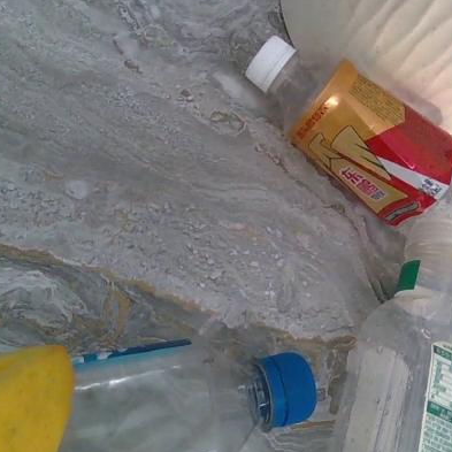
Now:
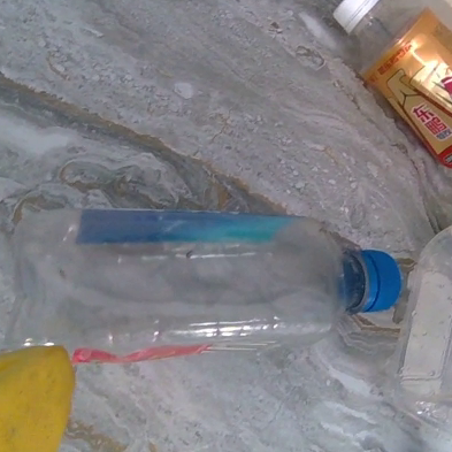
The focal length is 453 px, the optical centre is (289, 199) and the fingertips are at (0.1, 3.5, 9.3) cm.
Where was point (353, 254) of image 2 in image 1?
[258, 365]
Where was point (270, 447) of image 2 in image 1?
out of view
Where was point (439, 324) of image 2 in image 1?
[366, 432]
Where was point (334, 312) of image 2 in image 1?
[236, 437]
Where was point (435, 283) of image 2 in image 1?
[365, 376]
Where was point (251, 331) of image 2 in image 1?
out of view
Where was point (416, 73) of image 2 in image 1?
[336, 136]
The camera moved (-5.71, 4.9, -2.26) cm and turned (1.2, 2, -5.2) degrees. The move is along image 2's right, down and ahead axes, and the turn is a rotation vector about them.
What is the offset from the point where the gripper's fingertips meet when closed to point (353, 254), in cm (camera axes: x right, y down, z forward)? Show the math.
In image 1: (258, 365)
Lens distortion: small
Without the rotation = (258, 365) rotated by (-1.2, -2, 5.2) degrees = (226, 372)
Parallax in x = 226 - 353 = -127 px
Pixels from centre = 226 - 289 = -63 px
Depth = (focal length × move right - pixels from centre × move ahead) / parallax = (453 × (-5.71) - (-63) × (-2.26)) / (-127) = (-2586.63 - 142.38) / (-127) = -2729.01 / (-127) = 21.5 cm
Right of the camera = (x - centre x) × depth / focal length = (353 - 289) × 21.5 / 453 = 3.0 cm
Down from the camera = (y - centre y) × depth / focal length = (254 - 199) × 21.5 / 453 = 2.6 cm
Offset = (right, down, depth) - fingertips = (3.0, 2.6, 21.5) - (0.1, 3.5, 9.3) = (2.9, -0.9, 12.2) cm
Would closing now pinch that exact spot? no
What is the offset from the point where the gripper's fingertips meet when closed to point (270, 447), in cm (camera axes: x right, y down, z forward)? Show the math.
In image 1: out of view, so can't triangulate
Depth ≈ 20.5 cm
Right of the camera ≈ -0.9 cm
Down from the camera ≈ 11.4 cm
Offset = (right, down, depth) - fingertips = (-0.9, 11.4, 20.5) - (0.1, 3.5, 9.3) = (-1.0, 7.9, 11.2) cm
Would closing now pinch that exact spot? no
